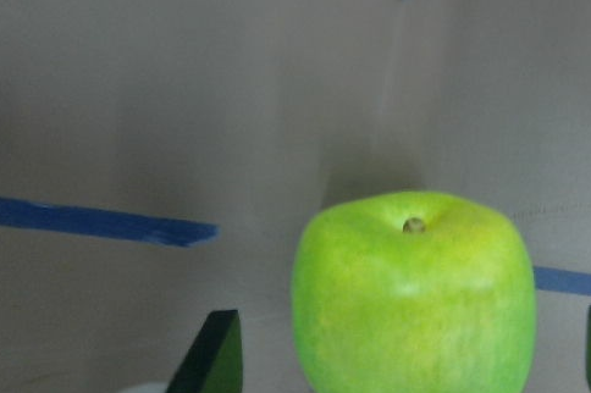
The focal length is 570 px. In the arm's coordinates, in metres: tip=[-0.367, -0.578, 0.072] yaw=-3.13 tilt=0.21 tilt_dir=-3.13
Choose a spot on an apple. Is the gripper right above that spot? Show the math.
Apple: pixel (415, 297)
Where the gripper would land: (409, 319)
Offset right in the picture ≈ 0.002 m
Offset up in the picture ≈ 0.007 m
Picture right, in the arm's axes = (cos(yaw), sin(yaw)) = (cos(-3.13), sin(-3.13)) = (-1.000, -0.012)
Picture up, in the arm's axes = (-sin(yaw), cos(yaw)) = (0.012, -1.000)
Move = offset right · picture right + offset up · picture up = 0.002 · (-1.000, -0.012) + 0.007 · (0.012, -1.000) = (-0.002, -0.007) m
Target = tip + move = (-0.367, -0.578) + (-0.002, -0.007) = (-0.369, -0.585) m
Length of the move = √((-0.002)² + (-0.007)²) = 0.007 m
Lined up (within 0.02 m)? 0.007 < 0.02, so yes
